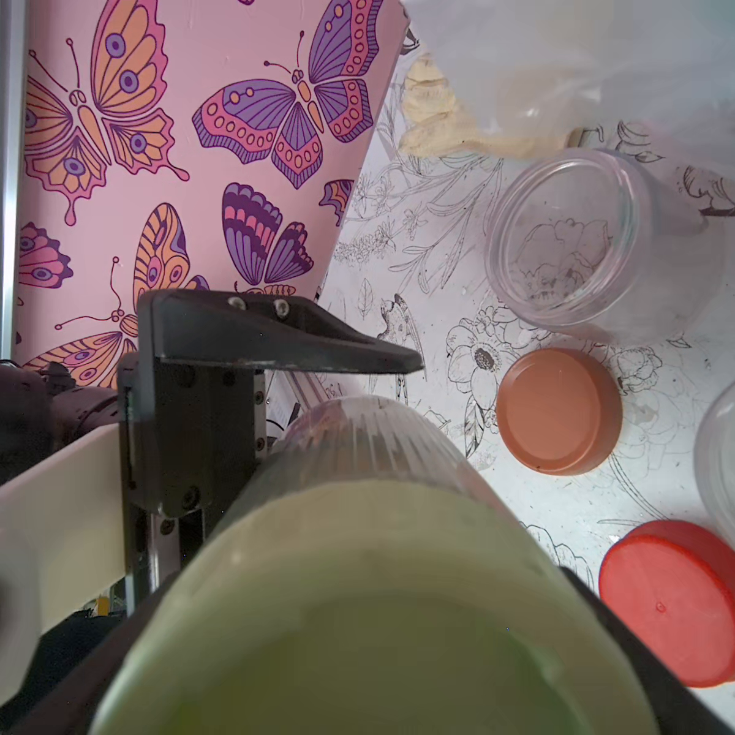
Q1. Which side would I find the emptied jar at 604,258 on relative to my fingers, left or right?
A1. right

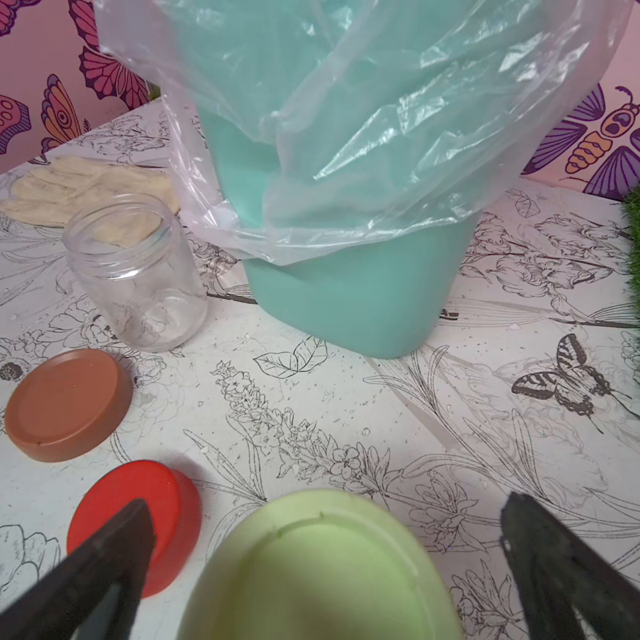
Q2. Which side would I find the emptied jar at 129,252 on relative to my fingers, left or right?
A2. left

